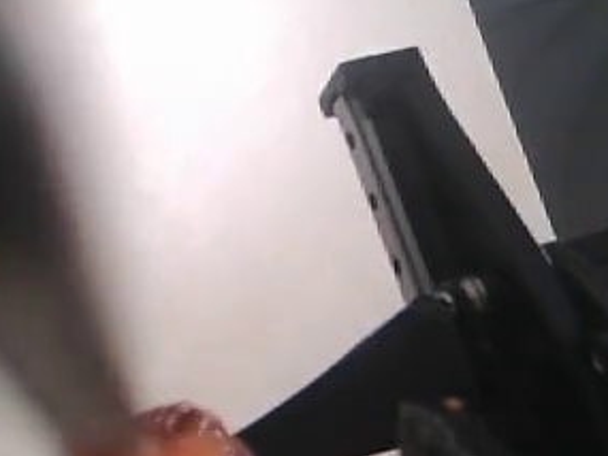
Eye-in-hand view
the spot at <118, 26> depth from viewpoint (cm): 43.4
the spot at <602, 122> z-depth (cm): 203.2
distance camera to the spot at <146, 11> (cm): 45.3
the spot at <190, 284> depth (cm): 44.7
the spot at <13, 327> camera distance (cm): 35.4
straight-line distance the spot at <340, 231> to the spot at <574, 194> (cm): 159.6
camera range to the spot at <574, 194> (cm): 209.0
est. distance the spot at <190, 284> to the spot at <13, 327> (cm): 10.7
